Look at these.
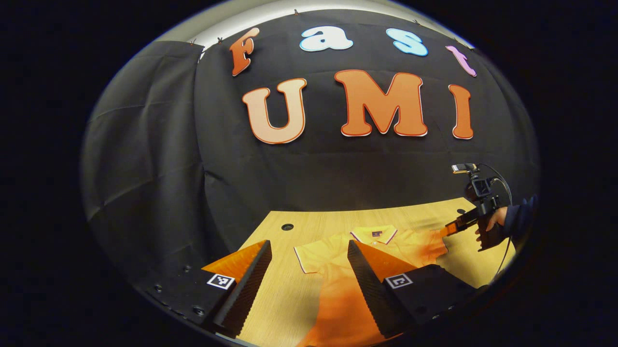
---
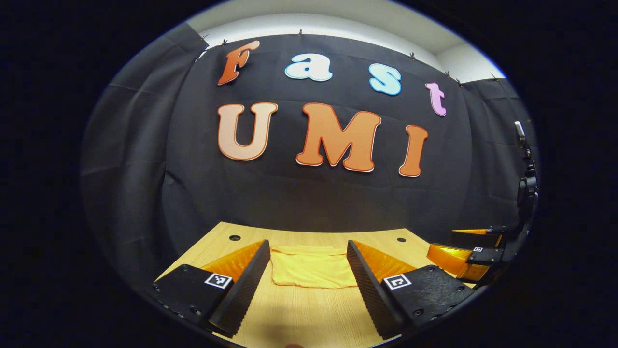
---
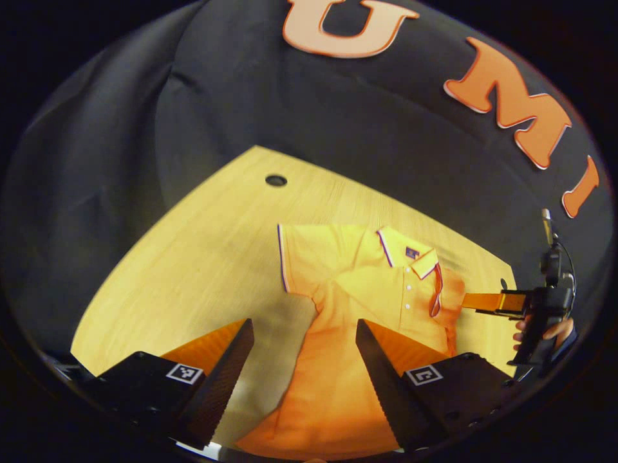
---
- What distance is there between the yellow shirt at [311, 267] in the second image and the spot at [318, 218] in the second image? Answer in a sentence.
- The distance separating the yellow shirt at [311, 267] in the second image and the spot at [318, 218] in the second image is roughly 310 mm.
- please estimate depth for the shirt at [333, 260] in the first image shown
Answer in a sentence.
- The depth at the shirt at [333, 260] in the first image shown is 425 mm.
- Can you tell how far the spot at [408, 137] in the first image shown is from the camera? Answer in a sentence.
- The distance from the camera to the spot at [408, 137] in the first image shown is 530 mm.
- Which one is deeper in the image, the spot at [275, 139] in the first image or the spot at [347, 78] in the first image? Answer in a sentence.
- Of the spot at [347, 78] in the first image and the spot at [275, 139] in the first image, the one sitting further away is the spot at [275, 139] in the first image.
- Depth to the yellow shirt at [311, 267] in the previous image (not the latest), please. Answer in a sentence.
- The camera is separated from the yellow shirt at [311, 267] in the previous image (not the latest) by 466 mm.
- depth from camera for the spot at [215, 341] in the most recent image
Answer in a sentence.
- The estimated depth of the spot at [215, 341] in the most recent image from the camera is 101 mm.
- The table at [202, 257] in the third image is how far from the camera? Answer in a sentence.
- The estimated depth of the table at [202, 257] in the third image from the camera is 304 mm.
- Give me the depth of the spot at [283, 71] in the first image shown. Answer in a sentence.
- The distance from the camera to the spot at [283, 71] in the first image shown comes out to 559 mm.
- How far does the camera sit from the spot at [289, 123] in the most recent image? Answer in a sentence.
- In camera coordinates, the spot at [289, 123] in the most recent image has a depth of 502 mm.
